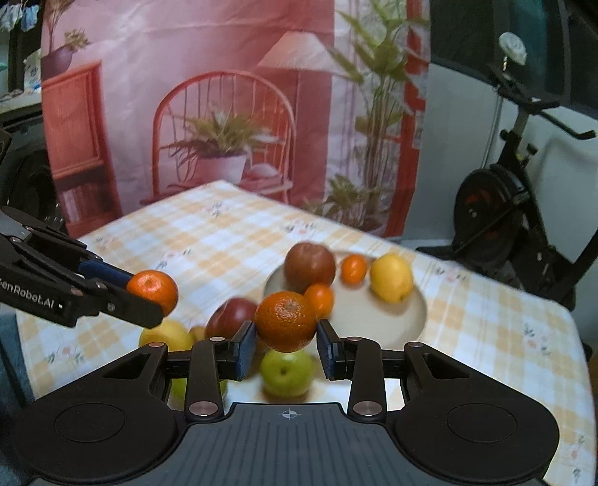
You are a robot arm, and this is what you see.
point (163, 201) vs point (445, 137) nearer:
point (163, 201)
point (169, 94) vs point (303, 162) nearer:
point (169, 94)
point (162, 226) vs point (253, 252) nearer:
point (253, 252)
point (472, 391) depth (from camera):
5.4 centimetres
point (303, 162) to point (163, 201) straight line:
44.0 centimetres
